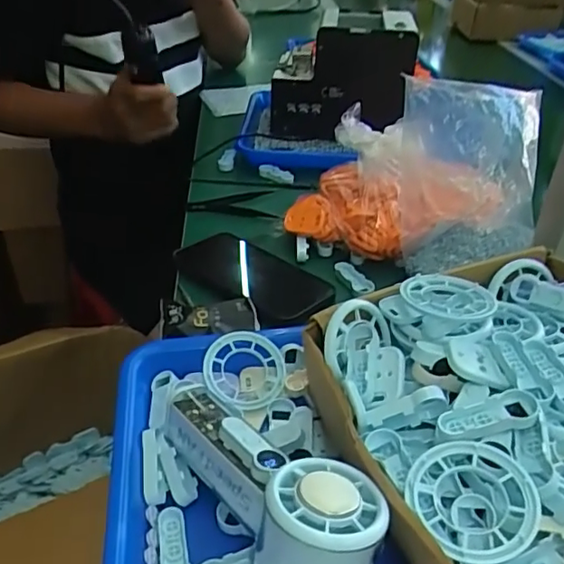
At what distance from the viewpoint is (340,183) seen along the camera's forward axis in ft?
1.94

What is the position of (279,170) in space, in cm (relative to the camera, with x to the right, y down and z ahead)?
(-0.3, -13.4, 69.2)

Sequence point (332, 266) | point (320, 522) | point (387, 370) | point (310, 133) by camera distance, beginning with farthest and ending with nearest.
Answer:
point (310, 133) → point (332, 266) → point (387, 370) → point (320, 522)

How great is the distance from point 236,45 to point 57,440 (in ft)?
2.23

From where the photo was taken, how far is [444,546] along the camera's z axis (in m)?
0.25

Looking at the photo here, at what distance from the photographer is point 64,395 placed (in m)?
0.79

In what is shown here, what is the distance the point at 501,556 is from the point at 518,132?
35.0cm

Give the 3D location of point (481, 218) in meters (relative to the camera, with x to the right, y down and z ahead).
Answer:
(0.177, -0.056, 0.516)

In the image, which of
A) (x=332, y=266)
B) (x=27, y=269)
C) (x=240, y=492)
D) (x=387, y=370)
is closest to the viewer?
(x=240, y=492)

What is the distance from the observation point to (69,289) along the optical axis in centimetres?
135.4

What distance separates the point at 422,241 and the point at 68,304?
3.562 feet

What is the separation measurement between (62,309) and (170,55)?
0.75 meters

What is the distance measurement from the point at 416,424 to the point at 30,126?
70.8cm

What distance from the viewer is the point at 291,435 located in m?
0.35

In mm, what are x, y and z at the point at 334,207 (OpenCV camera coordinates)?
(50, -71, 552)

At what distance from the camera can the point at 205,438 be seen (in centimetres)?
32.7

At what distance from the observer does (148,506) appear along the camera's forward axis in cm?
33.2

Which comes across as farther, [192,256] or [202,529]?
[192,256]

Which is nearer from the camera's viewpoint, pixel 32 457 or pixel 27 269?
pixel 32 457

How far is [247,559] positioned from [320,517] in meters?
0.08

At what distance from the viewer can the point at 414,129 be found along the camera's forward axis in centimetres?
52.1

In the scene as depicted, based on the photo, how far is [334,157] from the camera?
64.4 centimetres
